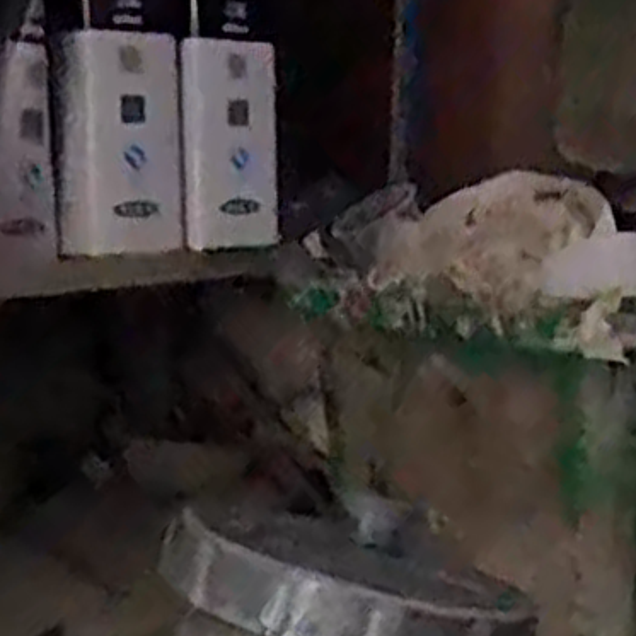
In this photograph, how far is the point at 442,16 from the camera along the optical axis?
143.0 centimetres

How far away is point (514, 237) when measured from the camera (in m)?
1.04

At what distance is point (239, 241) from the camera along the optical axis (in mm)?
1152

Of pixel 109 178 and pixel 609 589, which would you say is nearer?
pixel 609 589

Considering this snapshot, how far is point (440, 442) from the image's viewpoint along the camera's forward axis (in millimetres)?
1009

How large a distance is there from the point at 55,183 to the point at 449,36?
587 millimetres

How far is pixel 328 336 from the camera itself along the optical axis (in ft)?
3.36

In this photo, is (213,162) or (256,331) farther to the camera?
(256,331)

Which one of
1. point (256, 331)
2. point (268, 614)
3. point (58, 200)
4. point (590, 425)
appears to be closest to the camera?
point (268, 614)

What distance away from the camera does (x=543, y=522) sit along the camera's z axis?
94.6 centimetres

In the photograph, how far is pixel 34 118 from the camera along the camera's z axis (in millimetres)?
1044

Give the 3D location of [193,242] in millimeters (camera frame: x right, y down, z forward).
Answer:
(-114, -70, 1132)

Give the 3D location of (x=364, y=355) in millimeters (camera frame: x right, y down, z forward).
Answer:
(39, 31, 1013)

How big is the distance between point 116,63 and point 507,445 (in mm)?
473

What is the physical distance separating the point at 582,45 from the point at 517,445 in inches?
20.09

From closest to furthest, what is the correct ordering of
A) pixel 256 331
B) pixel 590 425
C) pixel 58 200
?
1. pixel 590 425
2. pixel 58 200
3. pixel 256 331

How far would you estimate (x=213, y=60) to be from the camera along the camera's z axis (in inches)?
43.92

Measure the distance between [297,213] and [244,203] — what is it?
6.3cm

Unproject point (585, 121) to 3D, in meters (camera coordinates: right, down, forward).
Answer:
(0.299, -0.219, 1.328)

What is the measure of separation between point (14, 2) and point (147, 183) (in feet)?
0.62

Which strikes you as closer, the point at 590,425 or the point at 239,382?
the point at 590,425

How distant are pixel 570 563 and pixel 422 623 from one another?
2.214ft

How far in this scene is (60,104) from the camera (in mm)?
1058
